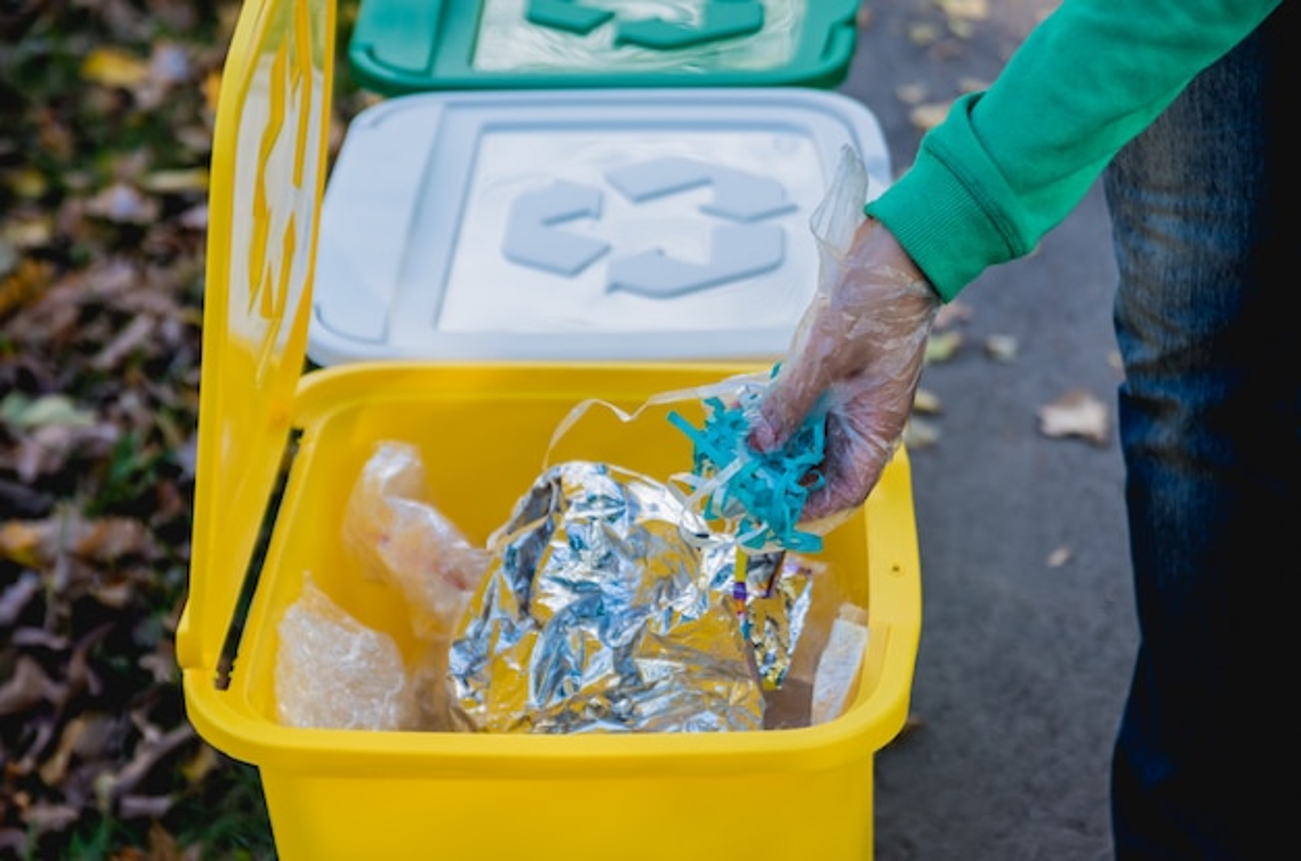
Q1. Ignore everything else; how wide is the clear plastic wrapper @ [339, 670]?
A: 0.10 m B: 0.17 m C: 0.27 m
A1. A

Q2. Would you say the crumpled aluminum foil @ [620, 616] is wider than 0.5 m?
A: No B: Yes
A2. A

